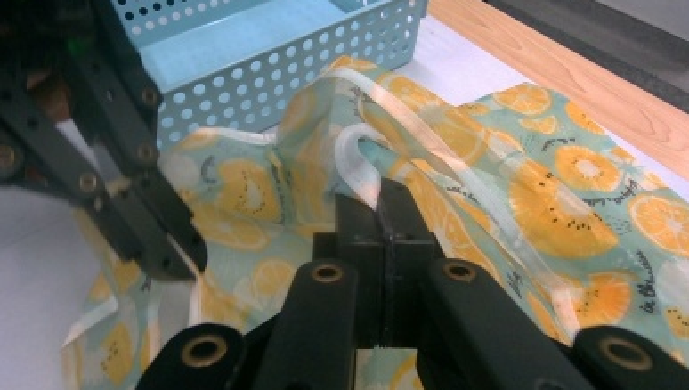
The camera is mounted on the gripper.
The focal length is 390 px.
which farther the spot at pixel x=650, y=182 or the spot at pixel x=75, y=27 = the spot at pixel x=650, y=182
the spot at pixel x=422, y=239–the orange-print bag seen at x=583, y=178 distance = 25.0 centimeters
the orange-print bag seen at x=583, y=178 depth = 27.7 centimeters
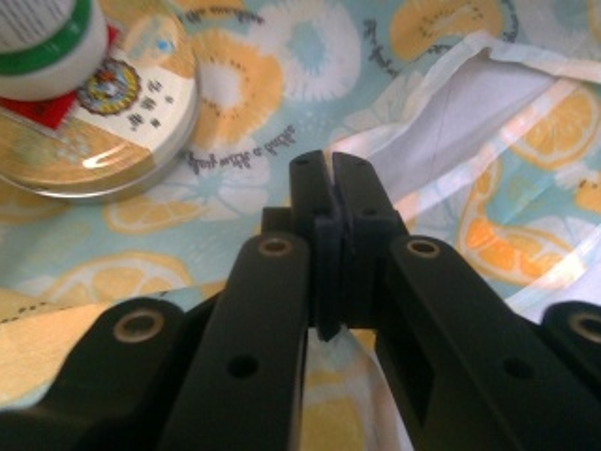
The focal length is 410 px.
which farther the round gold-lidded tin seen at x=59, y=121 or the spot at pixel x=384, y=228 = the round gold-lidded tin seen at x=59, y=121
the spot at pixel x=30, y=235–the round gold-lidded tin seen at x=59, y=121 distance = 3.8 centimeters
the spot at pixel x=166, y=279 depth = 12.2 centimeters
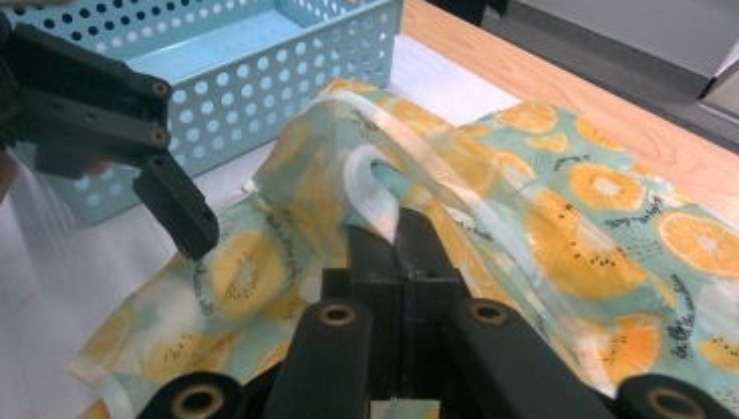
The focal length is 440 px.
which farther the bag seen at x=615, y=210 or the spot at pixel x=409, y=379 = the bag seen at x=615, y=210
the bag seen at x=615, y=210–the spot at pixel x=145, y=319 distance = 26.4 centimeters
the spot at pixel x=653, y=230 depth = 26.0 centimeters
